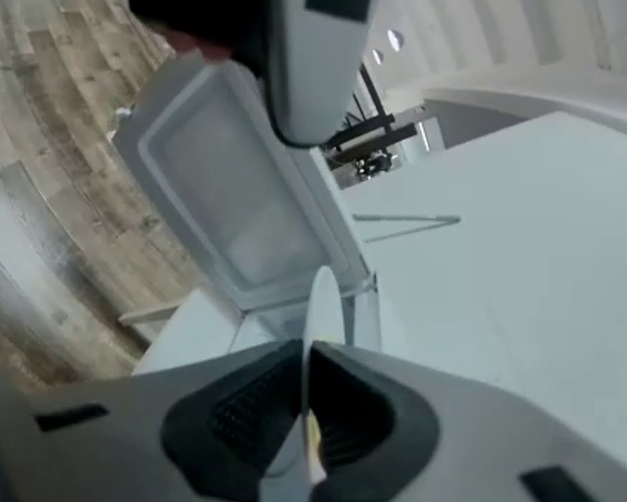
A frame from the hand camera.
Q: Depth to the surface at (306, 170), please.
A: ~21.2 cm
Q: Depth to the surface at (242, 86), please.
A: ~17.1 cm
Q: Depth to the surface at (440, 161), please.
A: ~111.9 cm
